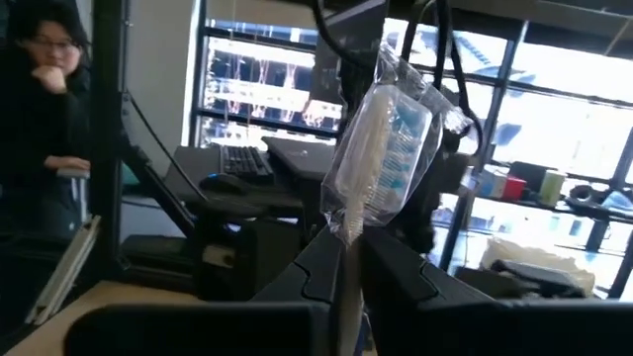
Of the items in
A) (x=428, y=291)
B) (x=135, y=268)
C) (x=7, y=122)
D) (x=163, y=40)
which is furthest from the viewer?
(x=163, y=40)

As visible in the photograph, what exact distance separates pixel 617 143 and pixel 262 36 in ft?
12.432

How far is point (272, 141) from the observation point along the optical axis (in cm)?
119.2

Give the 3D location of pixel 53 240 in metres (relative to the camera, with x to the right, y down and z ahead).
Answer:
(-0.460, 0.108, 0.543)

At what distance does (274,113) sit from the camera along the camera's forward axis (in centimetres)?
328.9

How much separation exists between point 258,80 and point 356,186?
3338 millimetres

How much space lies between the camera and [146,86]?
9.953 feet

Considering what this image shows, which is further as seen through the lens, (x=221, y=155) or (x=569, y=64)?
(x=569, y=64)

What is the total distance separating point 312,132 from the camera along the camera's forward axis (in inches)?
130.30

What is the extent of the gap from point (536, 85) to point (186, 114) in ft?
11.589

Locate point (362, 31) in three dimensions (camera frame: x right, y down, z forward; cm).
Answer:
(11.9, -43.7, 95.0)

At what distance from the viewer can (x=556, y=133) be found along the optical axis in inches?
129.69

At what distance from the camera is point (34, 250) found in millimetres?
517

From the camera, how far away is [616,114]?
323.6cm

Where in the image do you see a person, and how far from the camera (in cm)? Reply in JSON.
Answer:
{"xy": [41, 118], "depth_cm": 114.8}

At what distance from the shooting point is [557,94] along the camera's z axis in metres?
3.230

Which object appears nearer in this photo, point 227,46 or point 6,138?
point 6,138

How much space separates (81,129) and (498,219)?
11.151 feet
